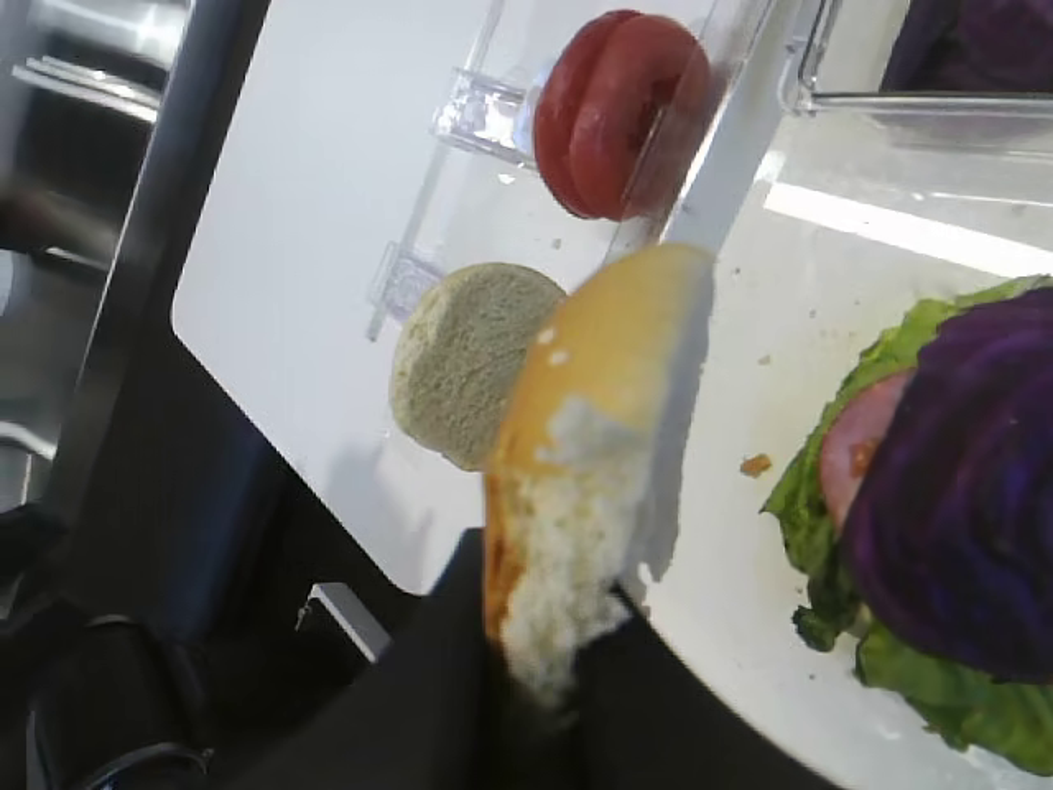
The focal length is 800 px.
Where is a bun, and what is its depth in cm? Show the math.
Location: (466, 338)
Edges: (420, 443), (507, 264)
Size in the image = sqrt((507 - 420)**2 + (443 - 264)**2) = 199 px
Actual size ~ 7.8 cm
Distance = focal length * actual size / size in the image = 800 * 7.8 / 199 = 31.4 cm
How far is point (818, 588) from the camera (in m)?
0.24
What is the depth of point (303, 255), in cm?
54.1
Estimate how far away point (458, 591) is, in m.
0.10
